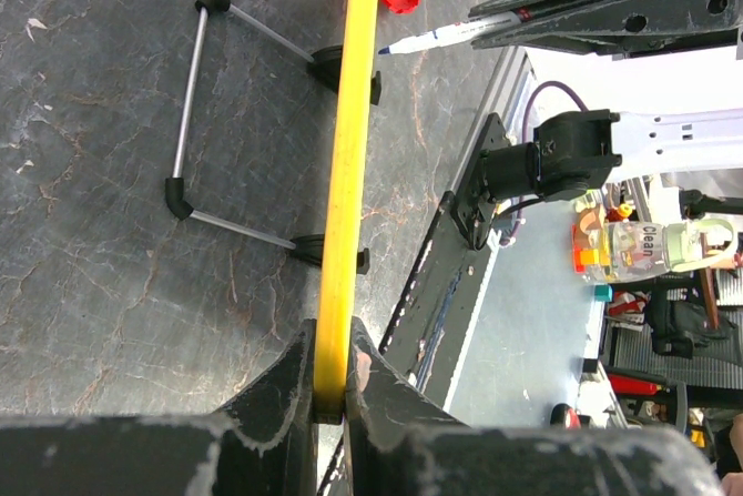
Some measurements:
The gripper needs to line up with the white marker; what side-to-side move does that take?
Right 7.3cm

Looking at this photo, what's the depth of the white marker?
About 26.7cm

